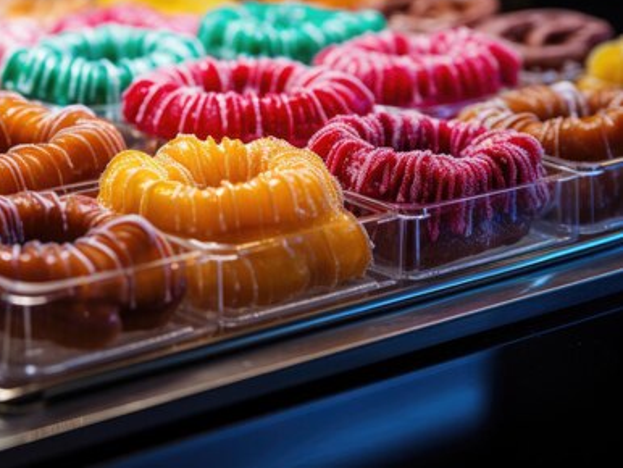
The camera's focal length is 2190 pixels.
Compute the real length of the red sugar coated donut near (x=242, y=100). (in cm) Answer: 9.4 centimetres
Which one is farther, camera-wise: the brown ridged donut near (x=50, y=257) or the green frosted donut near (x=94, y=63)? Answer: The green frosted donut
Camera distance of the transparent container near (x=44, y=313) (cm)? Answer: 65.8 centimetres
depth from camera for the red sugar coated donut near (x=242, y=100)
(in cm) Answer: 81.3 centimetres
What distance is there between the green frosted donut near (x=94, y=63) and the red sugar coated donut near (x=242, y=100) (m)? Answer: 0.098 metres
